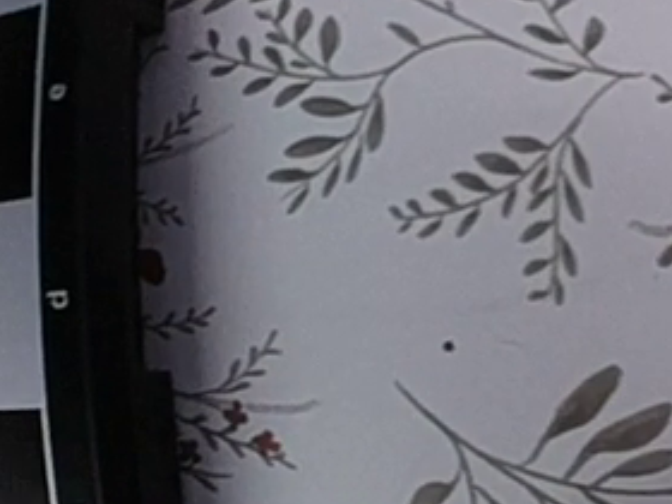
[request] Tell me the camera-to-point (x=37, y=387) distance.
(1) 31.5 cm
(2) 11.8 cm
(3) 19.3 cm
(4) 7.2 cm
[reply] (2) 11.8 cm
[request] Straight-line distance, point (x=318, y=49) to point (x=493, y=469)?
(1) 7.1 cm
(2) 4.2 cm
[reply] (1) 7.1 cm
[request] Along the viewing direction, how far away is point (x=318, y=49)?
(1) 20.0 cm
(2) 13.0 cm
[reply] (2) 13.0 cm
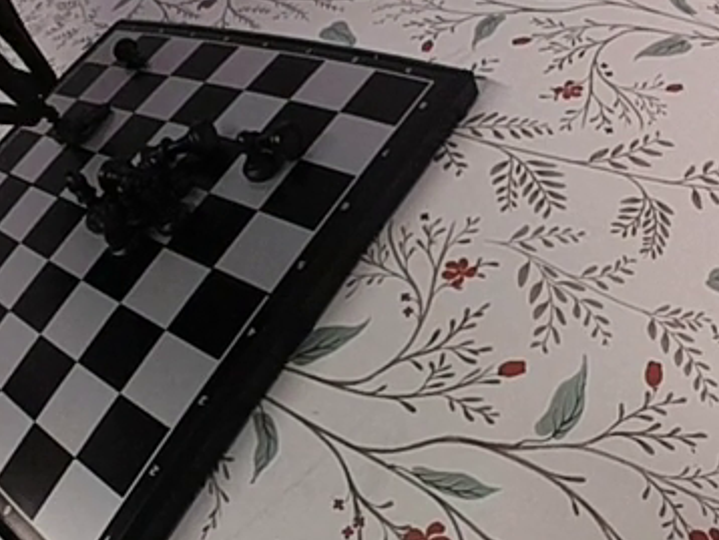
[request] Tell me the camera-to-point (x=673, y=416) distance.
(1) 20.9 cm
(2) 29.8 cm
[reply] (1) 20.9 cm
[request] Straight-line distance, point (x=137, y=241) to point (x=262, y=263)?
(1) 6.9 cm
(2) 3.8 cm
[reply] (1) 6.9 cm
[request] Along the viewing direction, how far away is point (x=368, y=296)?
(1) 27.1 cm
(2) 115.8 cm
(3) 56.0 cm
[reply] (1) 27.1 cm
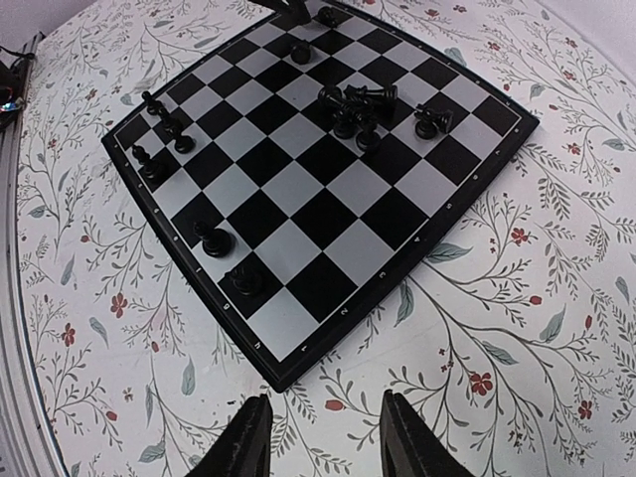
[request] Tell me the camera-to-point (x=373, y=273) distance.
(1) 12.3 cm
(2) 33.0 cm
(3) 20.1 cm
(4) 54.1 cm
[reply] (3) 20.1 cm
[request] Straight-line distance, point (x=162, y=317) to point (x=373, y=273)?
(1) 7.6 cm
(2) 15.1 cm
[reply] (2) 15.1 cm
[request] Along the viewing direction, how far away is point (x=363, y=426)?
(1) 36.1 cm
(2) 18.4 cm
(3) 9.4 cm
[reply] (2) 18.4 cm
